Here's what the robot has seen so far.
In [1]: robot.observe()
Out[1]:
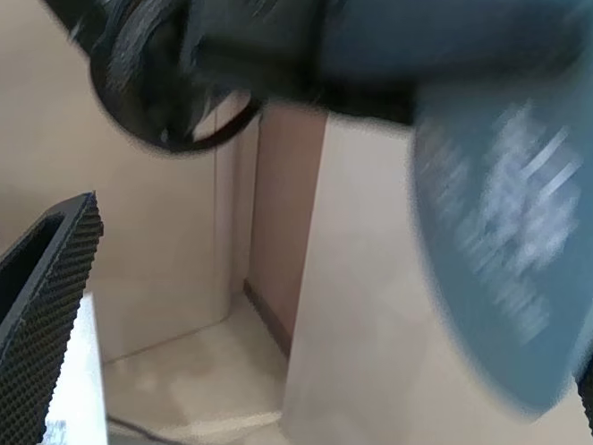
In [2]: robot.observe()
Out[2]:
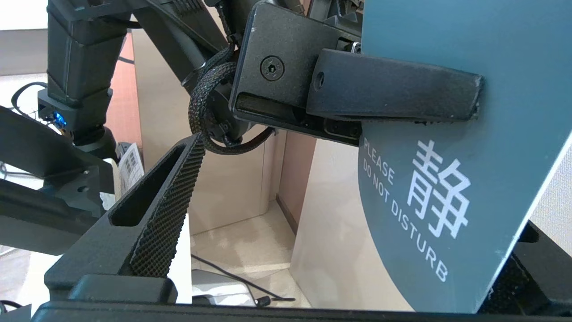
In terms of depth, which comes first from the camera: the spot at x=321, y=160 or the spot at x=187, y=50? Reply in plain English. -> The closer one is the spot at x=187, y=50.
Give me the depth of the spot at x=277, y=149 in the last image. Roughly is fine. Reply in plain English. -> Around 44 inches.
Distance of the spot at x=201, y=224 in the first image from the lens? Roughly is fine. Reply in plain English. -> Depth: 42 inches.
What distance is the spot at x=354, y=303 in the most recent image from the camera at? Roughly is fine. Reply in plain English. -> Its depth is about 29 inches.
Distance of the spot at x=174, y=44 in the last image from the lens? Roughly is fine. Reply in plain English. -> Somewhere near 10 inches.
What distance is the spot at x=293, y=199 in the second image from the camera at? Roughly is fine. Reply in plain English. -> Maybe 46 inches.
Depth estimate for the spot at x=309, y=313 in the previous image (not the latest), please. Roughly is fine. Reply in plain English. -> Looks like 33 inches.
